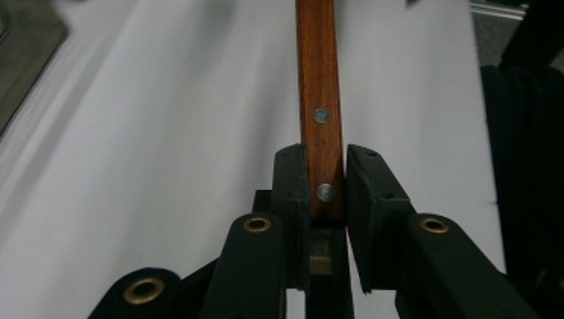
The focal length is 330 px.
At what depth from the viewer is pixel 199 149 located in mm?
181

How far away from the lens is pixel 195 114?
0.191m

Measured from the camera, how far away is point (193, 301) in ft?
0.205

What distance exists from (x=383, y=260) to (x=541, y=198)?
0.228 m

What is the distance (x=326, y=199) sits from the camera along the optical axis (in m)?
0.089

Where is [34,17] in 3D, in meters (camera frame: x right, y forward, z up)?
(-0.140, 0.191, 0.081)

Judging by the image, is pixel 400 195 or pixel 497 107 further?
pixel 497 107

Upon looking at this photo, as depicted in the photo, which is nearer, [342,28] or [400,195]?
[400,195]

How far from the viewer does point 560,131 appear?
249 millimetres

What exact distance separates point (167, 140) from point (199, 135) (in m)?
0.017

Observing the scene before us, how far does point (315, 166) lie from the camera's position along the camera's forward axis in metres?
0.092

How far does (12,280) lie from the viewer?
154mm

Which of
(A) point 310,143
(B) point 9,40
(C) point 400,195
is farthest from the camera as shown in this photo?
(B) point 9,40

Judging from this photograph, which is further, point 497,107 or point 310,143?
point 497,107

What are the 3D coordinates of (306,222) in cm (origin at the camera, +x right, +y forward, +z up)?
(0.6, 7.3, -1.4)

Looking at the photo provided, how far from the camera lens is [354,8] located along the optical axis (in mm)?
227

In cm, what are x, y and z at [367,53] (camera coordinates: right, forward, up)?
(5.5, 21.0, 6.9)

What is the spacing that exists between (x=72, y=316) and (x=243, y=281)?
13.5 cm

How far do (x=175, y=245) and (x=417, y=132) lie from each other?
142 millimetres

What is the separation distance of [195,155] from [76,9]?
0.141 metres

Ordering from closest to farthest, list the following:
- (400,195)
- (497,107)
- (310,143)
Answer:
(400,195) < (310,143) < (497,107)

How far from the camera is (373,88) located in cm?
19.8

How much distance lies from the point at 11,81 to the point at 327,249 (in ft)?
0.637
